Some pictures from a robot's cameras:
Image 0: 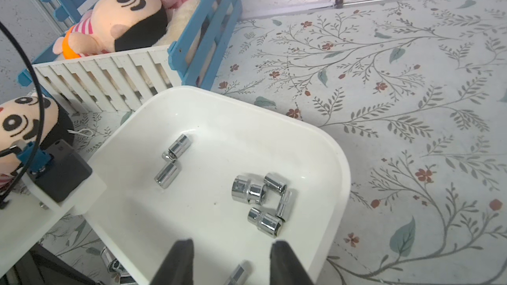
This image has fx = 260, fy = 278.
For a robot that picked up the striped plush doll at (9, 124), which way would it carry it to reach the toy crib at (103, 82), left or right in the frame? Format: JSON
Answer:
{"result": "right"}
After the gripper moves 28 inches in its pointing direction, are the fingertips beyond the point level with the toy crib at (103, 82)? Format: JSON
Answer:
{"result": true}
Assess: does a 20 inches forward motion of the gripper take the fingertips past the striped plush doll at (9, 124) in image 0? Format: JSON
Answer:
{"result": true}
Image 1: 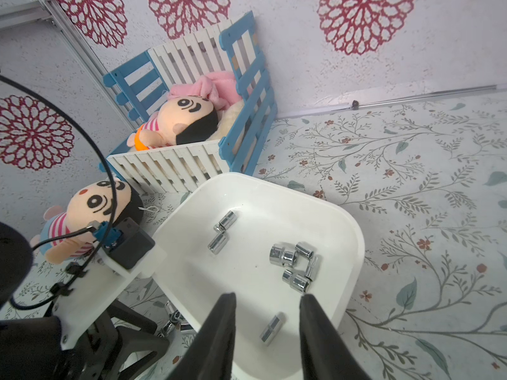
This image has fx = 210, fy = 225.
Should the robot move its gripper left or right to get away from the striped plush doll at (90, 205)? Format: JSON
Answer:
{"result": "right"}
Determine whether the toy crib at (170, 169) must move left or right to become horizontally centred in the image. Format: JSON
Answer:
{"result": "right"}
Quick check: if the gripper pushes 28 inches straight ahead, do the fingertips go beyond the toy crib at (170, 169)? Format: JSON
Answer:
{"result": true}
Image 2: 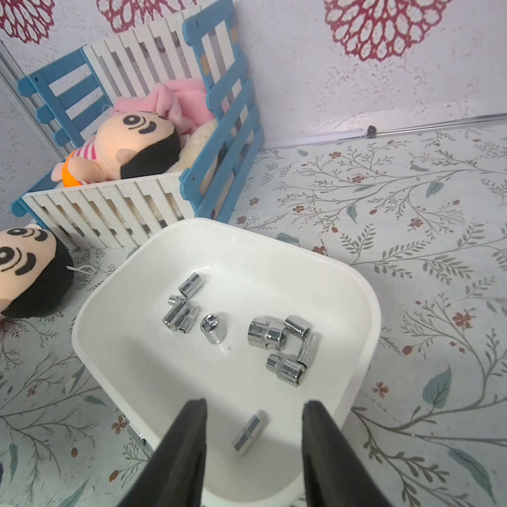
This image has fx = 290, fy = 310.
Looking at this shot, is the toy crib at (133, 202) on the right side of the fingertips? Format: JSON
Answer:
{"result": false}
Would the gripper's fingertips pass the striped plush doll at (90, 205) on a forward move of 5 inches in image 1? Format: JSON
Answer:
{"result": false}
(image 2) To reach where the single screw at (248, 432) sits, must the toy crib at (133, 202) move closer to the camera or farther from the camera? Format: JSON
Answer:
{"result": "closer"}
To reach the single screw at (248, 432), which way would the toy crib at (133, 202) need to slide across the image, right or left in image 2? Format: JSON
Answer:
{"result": "right"}
